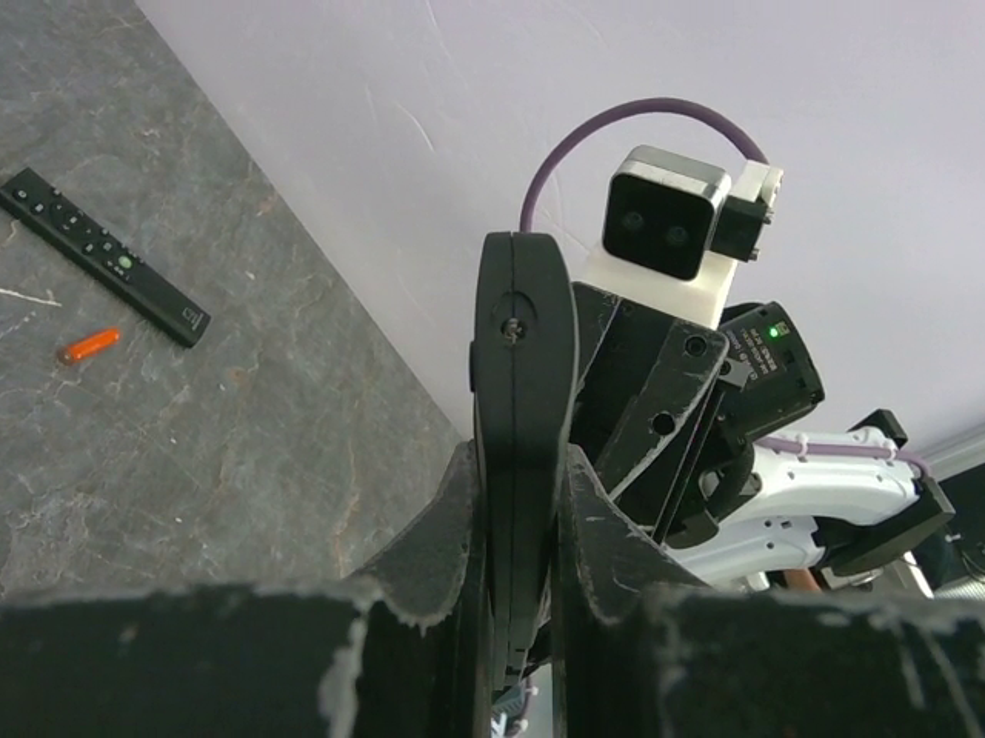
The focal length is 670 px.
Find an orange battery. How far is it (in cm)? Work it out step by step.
Location: (99, 342)
Endpoints: (60, 359), (119, 333)
Apparent span = √((119 − 60)² + (359 − 333)²) = 64 px
Actual span ≈ 4.0 cm
Depth = focal length × actual span / apparent span = 670 × 4.0 / 64 = 41.9 cm
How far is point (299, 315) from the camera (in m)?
0.651
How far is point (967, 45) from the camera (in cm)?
64.2
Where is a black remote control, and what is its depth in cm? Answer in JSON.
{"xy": [36, 203], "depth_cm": 43.0}
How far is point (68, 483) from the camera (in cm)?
37.1
